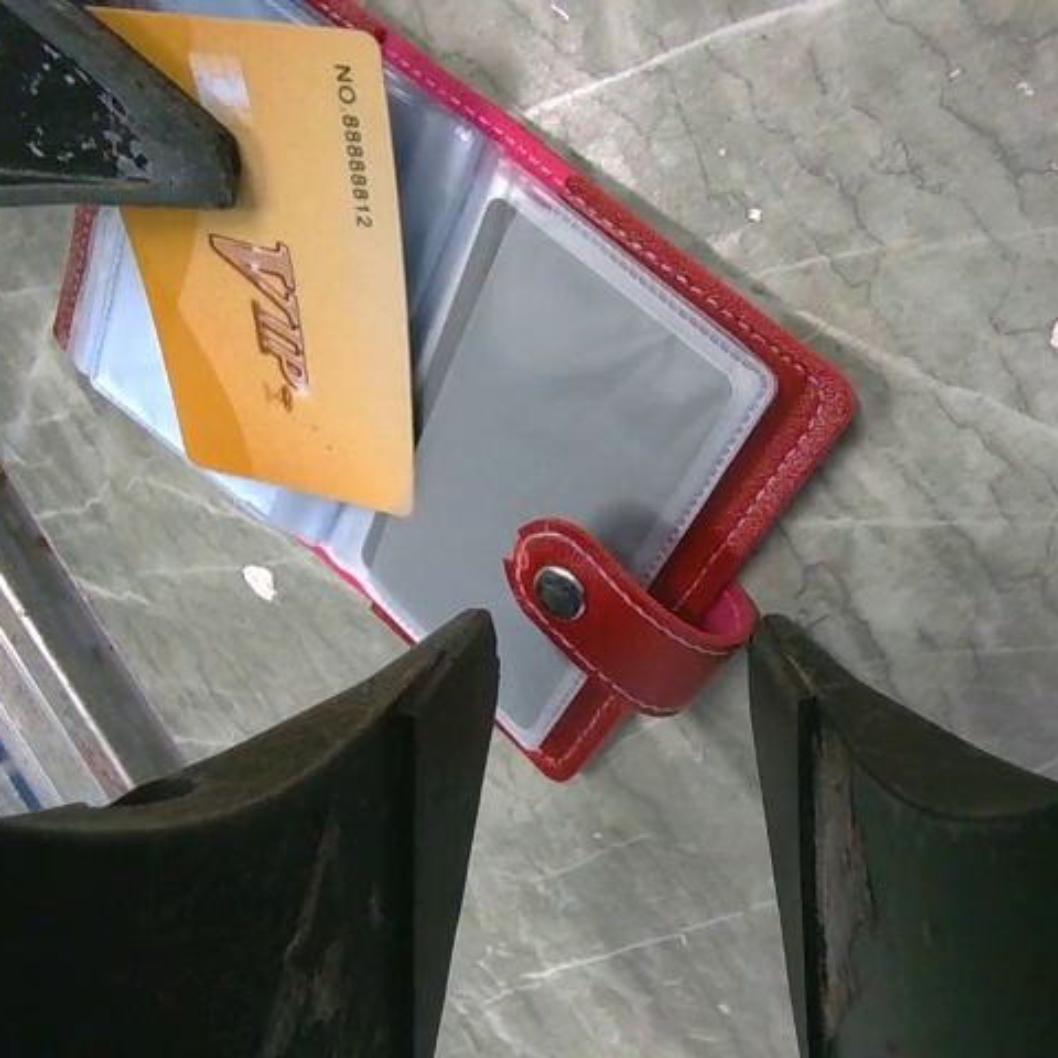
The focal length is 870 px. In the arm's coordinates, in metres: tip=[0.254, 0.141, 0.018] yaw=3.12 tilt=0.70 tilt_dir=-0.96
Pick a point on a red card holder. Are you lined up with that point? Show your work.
Red card holder: pixel (646, 644)
Spot straight below the gripper: (637, 620)
Gap right in the picture ≈ 0.007 m
Gap up in the picture ≈ 0.001 m
Picture right, in the arm's axes = (cos(yaw), sin(yaw)) = (cos(3.12), sin(3.12)) = (-1.000, 0.022)
Picture up, in the arm's axes = (-sin(yaw), cos(yaw)) = (-0.022, -1.000)
Move = gap right × picture right + gap up × picture up = 0.007 × (-1.000, 0.022) + 0.001 × (-0.022, -1.000) = (-0.007, -0.001) m
New position = tip + move = (0.254, 0.141) + (-0.007, -0.001) = (0.247, 0.140) m
Length of the move = √((-0.007)² + (-0.001)²) = 0.007 m
Lined up (within 0.02 m)? 0.007 < 0.02, so yes
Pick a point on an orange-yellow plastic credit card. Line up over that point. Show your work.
Orange-yellow plastic credit card: pixel (278, 309)
Spot straight below the gripper: (637, 620)
Gap right in the picture ≈ -0.068 m
Gap up in the picture ≈ 0.050 m
Picture right, in the arm's axes = (cos(yaw), sin(yaw)) = (cos(3.12), sin(3.12)) = (-1.000, 0.022)
Picture up, in the arm's axes = (-sin(yaw), cos(yaw)) = (-0.022, -1.000)
Move = gap right × picture right + gap up × picture up = -0.068 × (-1.000, 0.022) + 0.050 × (-0.022, -1.000) = (0.067, -0.051) m
New position = tip + move = (0.254, 0.141) + (0.067, -0.051) = (0.321, 0.090) m
Length of the move = √(0.067² + (-0.051)²) = 0.084 m
Already lined up (within 0.02 m)? 0.084 ≥ 0.02, so no
